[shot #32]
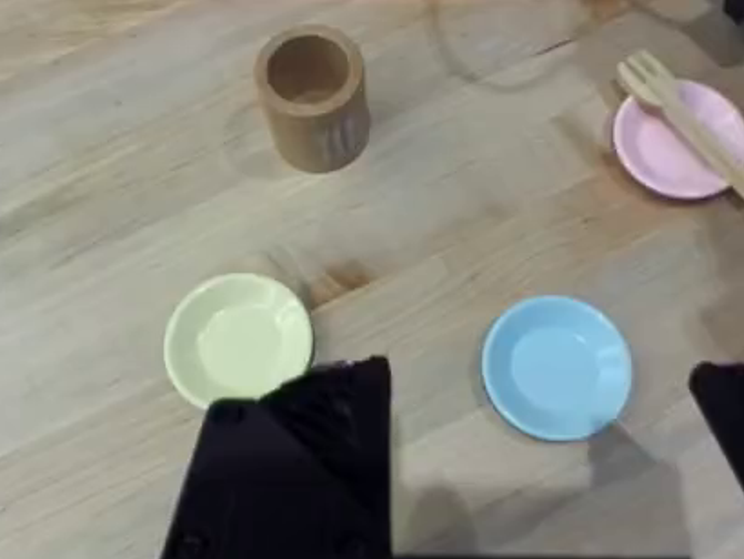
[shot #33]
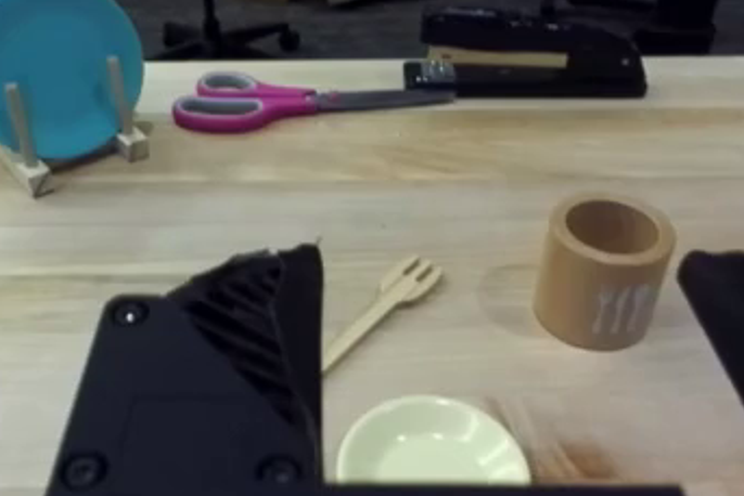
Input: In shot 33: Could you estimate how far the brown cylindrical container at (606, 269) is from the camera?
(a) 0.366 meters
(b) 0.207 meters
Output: a
